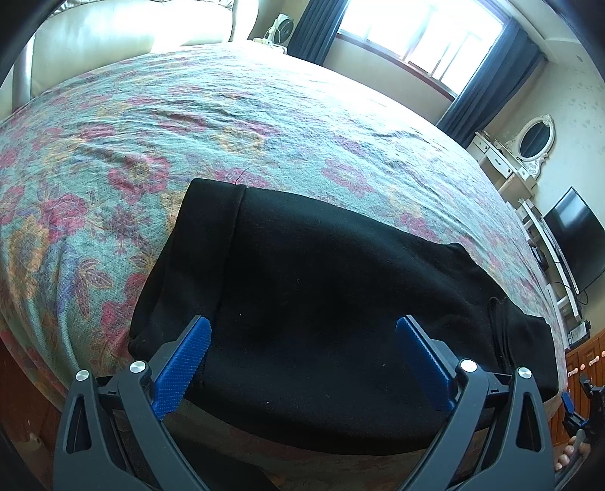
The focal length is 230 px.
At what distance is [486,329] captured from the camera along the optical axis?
0.196m

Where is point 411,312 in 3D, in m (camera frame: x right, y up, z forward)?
(0.084, -0.046, 0.162)

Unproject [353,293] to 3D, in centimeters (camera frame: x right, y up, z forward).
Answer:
(3.4, -2.7, 14.9)

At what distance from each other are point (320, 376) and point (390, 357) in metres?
0.050

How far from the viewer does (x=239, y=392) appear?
0.096m

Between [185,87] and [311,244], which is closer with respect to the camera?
[311,244]

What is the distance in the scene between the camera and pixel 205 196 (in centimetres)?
14.5

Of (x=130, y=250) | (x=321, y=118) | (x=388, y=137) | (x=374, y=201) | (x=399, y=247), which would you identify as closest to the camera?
(x=130, y=250)

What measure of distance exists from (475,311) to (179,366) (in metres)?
0.277

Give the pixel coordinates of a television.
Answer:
(574, 241)

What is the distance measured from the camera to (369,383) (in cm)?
12.1

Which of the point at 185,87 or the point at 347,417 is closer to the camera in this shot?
the point at 347,417

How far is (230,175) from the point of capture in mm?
220

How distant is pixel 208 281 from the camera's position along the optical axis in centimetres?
12.9

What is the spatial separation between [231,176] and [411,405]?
0.825ft

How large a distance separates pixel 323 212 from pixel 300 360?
0.104m

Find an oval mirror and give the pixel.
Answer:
(529, 143)

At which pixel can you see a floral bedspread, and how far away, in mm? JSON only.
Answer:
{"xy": [264, 113], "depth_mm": 355}

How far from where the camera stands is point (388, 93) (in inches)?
92.63

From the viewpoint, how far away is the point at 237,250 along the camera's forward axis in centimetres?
13.6
